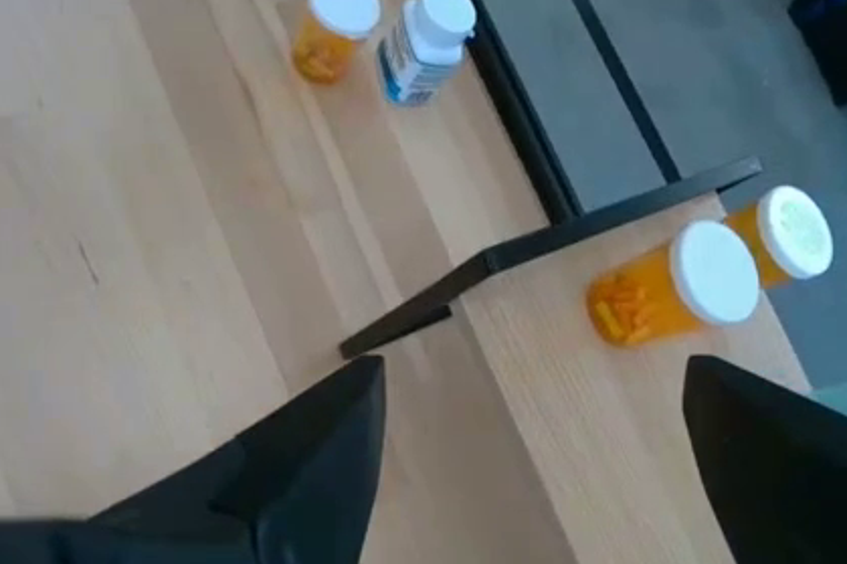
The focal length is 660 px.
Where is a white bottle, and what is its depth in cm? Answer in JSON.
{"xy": [421, 49], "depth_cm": 43.8}
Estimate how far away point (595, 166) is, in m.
1.81
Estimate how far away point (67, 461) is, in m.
0.32
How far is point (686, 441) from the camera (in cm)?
32.6
